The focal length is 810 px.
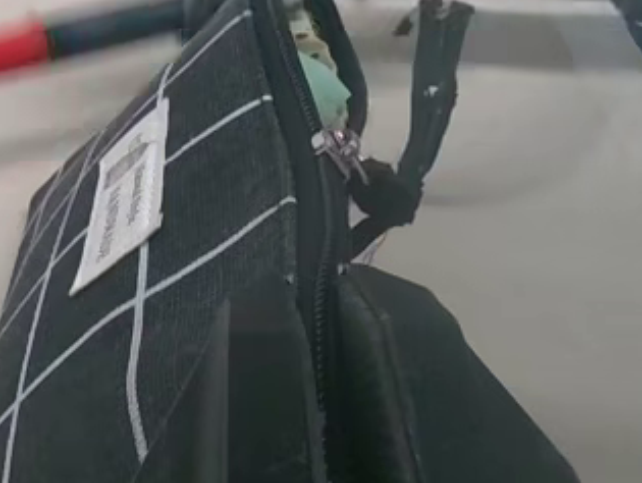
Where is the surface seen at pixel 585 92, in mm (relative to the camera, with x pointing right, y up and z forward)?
(106, 60, 337)

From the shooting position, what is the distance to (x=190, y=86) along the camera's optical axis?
182 mm

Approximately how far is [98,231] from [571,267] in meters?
0.14

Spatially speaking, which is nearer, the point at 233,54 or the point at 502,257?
the point at 233,54

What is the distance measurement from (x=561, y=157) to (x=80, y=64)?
0.22 meters

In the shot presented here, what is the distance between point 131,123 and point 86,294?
5.9cm

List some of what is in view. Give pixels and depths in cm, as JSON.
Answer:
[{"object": "small white label", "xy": [125, 198], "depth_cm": 17.1}]

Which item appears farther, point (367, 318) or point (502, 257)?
point (502, 257)

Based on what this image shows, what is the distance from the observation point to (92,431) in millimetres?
127

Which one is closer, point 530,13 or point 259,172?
point 259,172

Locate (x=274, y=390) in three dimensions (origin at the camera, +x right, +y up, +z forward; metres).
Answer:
(-0.004, -0.013, 0.069)

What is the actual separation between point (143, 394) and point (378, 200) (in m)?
0.06

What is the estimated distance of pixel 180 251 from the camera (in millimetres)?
140

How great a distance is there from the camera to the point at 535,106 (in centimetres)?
32.7

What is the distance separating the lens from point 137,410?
121 mm

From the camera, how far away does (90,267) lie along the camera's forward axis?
0.16 metres

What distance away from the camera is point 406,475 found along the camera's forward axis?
0.207 ft

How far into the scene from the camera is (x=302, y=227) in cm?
12.0
